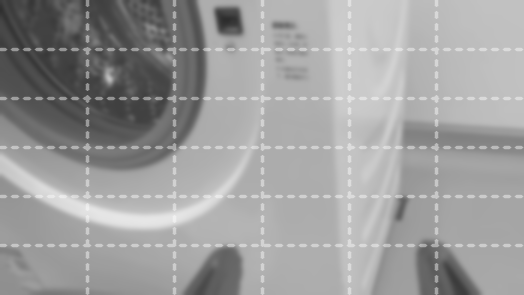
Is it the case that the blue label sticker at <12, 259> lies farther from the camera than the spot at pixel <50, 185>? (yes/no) yes
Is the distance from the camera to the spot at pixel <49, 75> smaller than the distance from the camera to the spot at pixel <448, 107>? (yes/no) yes
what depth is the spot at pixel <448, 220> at 0.821 m
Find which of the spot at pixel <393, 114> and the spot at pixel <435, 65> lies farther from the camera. the spot at pixel <435, 65>
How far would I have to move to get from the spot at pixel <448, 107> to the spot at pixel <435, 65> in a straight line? 0.102 m
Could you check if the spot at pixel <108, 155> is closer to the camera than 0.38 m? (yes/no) no
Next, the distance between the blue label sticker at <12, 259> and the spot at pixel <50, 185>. 0.210 m
